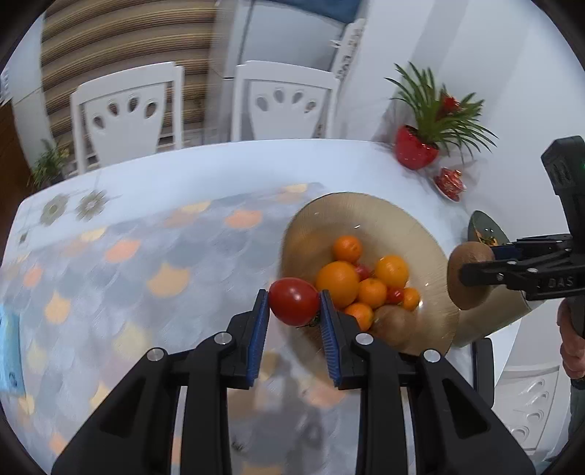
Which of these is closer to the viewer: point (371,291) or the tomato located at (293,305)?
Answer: The tomato located at (293,305)
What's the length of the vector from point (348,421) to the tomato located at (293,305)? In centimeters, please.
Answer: Approximately 21.3 centimeters
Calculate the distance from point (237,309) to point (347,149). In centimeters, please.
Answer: Approximately 53.3 centimeters
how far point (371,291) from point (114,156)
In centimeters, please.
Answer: Approximately 74.4 centimeters
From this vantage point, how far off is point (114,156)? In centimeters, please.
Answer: Approximately 48.8 centimeters
